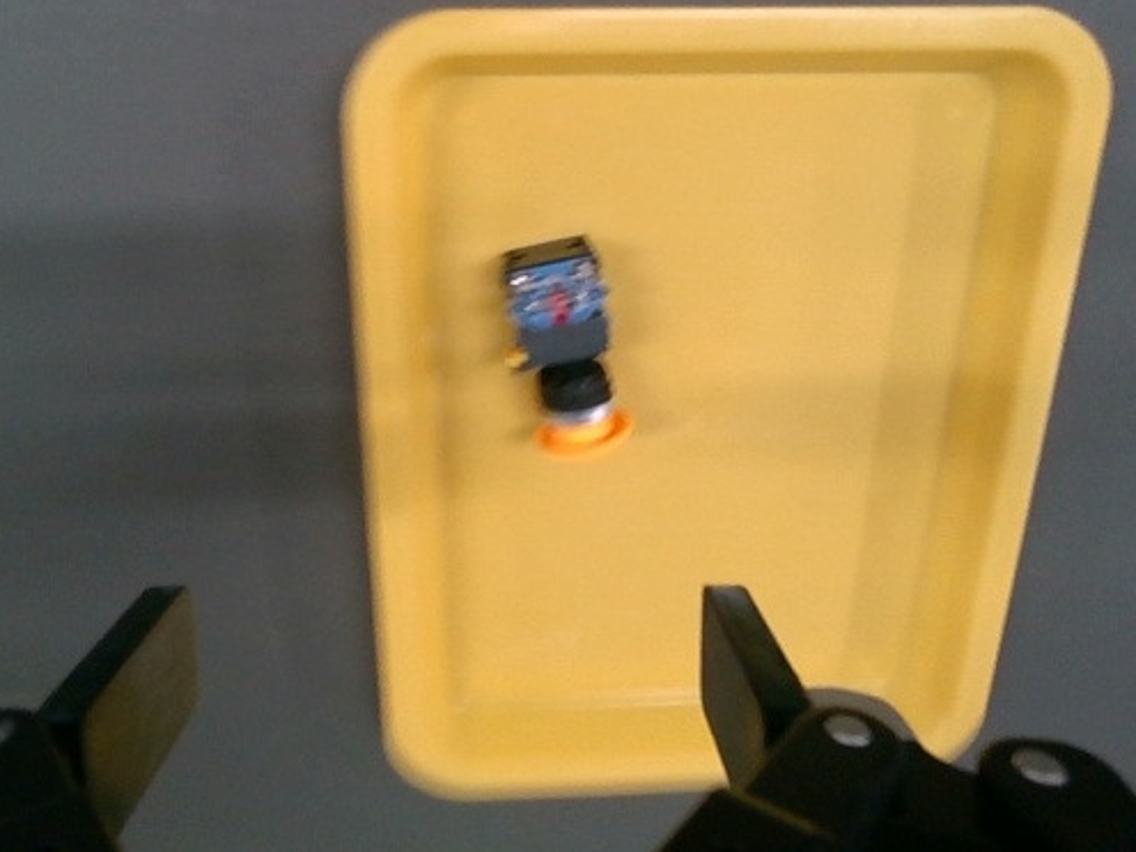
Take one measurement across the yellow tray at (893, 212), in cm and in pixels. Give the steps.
Actual span ~ 26.5 cm
Edge pixels: (360, 404), (1049, 400)
Apparent span = sqrt((1049 - 360)**2 + (404 - 400)**2) = 689 px
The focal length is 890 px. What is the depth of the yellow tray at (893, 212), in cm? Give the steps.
Distance from the camera = focal length * actual span / apparent span = 890 * 26.5 / 689 = 34.2 cm
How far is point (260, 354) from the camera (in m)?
0.354
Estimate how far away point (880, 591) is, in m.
0.400
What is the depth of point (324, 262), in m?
0.343
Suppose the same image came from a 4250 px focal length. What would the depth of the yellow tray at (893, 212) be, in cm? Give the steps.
Distance from the camera = focal length * actual span / apparent span = 4250 * 26.5 / 689 = 163.5 cm
